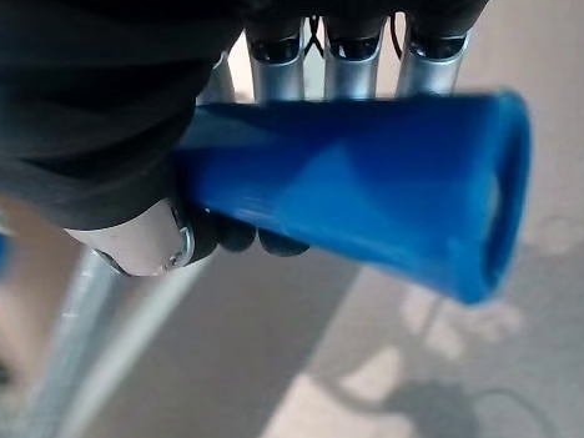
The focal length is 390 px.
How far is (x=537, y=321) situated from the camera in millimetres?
427

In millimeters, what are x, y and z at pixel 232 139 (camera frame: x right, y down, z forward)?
(-14, -20, 95)

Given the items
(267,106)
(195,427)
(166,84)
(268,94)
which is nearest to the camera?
(166,84)

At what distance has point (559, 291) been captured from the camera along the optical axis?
436 millimetres

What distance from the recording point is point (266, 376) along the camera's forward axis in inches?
19.91

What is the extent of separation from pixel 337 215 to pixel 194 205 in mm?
45

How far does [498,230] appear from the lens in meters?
0.081

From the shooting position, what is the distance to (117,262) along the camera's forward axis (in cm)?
10.3

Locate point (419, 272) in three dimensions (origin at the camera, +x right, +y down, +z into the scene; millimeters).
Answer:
(24, 10, 74)

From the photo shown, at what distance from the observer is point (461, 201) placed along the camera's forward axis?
65 mm

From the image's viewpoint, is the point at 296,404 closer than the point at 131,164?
No

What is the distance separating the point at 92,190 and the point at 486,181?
68mm

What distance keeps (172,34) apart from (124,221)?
0.046 meters

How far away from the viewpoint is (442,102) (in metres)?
0.074

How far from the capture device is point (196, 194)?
103 millimetres

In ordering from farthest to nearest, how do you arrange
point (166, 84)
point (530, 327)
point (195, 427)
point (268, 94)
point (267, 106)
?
point (195, 427) > point (530, 327) > point (268, 94) > point (267, 106) > point (166, 84)

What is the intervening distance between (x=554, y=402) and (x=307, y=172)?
0.435 m

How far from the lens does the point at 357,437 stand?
43.1 cm

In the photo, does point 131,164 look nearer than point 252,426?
Yes

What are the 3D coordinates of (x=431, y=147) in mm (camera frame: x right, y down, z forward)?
(25, -13, 70)

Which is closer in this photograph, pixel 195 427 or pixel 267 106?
pixel 267 106

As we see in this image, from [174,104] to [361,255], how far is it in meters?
0.046

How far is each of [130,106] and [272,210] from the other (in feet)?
0.127
